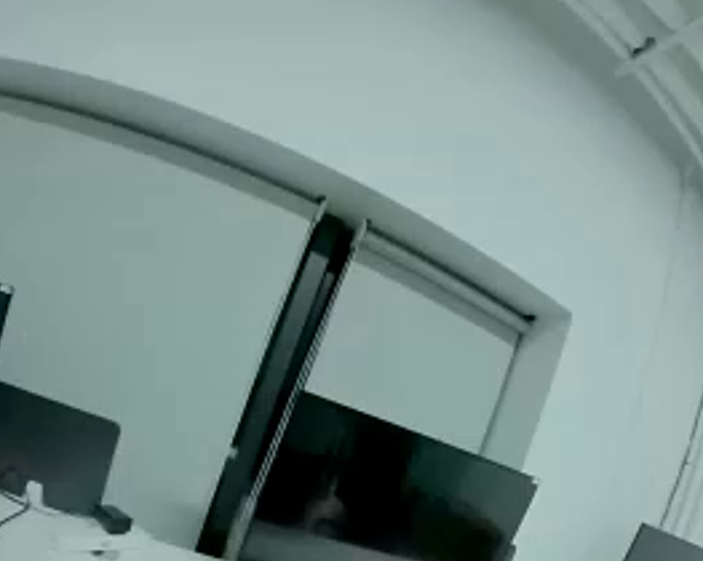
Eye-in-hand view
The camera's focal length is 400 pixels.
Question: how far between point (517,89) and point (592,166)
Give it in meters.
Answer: 0.389 meters

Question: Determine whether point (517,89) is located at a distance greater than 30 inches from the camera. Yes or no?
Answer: yes

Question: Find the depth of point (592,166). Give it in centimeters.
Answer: 146.3 centimeters

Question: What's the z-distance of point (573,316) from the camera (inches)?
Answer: 50.9 inches

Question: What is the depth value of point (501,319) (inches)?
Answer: 55.4 inches

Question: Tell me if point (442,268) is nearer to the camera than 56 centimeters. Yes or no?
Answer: no

